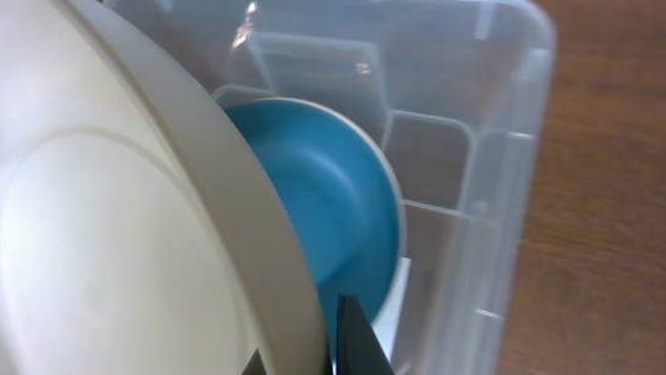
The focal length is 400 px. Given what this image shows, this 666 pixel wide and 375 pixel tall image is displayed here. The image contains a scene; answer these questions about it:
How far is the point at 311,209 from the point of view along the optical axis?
0.29m

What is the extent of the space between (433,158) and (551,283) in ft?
0.40

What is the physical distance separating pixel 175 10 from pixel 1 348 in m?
0.23

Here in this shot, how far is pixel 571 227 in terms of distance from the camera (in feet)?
0.98

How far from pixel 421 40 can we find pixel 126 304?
213mm

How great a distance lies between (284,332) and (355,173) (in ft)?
0.70

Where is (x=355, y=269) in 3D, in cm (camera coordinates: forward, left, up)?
(27.5, -1.5, -5.5)

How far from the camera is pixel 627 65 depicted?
1.041 feet

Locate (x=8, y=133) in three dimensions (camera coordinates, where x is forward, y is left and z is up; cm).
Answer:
(13.0, 11.2, 1.8)

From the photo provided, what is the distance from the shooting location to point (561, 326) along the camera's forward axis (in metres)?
0.29

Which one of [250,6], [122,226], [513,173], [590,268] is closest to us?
[122,226]

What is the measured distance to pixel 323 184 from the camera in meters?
0.29

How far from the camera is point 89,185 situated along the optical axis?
12.6 centimetres

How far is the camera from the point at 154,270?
125 mm

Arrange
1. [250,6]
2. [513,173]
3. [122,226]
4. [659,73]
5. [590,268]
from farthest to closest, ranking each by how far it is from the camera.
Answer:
[659,73] → [590,268] → [250,6] → [513,173] → [122,226]

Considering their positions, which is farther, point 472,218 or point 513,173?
point 472,218

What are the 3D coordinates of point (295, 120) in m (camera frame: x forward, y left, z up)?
(0.292, 0.028, 0.050)

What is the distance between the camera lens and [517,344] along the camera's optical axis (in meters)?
0.29

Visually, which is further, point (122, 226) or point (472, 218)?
point (472, 218)

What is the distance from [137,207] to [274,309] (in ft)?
0.24

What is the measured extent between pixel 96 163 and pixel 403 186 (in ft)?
0.80

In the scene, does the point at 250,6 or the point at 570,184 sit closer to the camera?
the point at 250,6

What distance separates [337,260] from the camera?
0.29m
